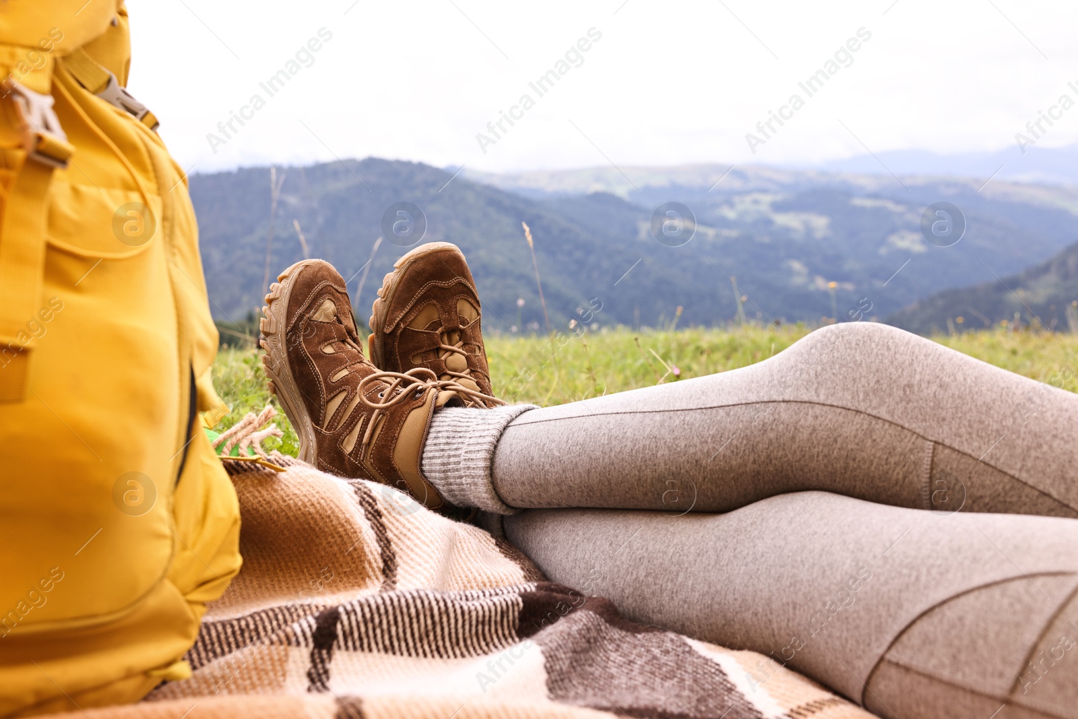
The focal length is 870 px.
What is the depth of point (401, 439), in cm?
78.4
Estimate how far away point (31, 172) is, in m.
0.41
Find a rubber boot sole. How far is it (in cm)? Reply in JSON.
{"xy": [280, 361], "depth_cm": 87.5}
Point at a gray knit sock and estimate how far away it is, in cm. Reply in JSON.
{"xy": [467, 454], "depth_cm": 72.5}
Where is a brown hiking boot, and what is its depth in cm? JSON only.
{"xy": [345, 385], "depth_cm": 84.0}
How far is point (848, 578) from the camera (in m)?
0.51
